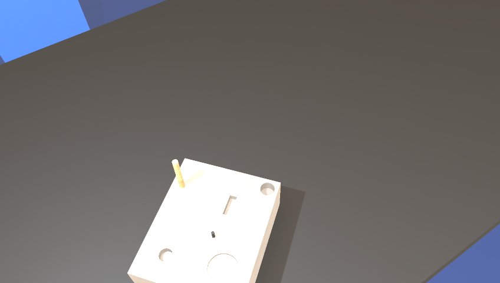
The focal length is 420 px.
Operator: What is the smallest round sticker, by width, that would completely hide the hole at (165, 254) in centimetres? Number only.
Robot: 1.9
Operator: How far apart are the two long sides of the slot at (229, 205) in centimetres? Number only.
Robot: 1.1
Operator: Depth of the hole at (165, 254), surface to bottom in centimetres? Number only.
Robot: 1.1
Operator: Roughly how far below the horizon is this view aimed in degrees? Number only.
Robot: 53
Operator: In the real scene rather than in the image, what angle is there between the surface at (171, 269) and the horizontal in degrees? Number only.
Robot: 0
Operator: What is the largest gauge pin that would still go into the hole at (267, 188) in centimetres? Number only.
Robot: 2.1
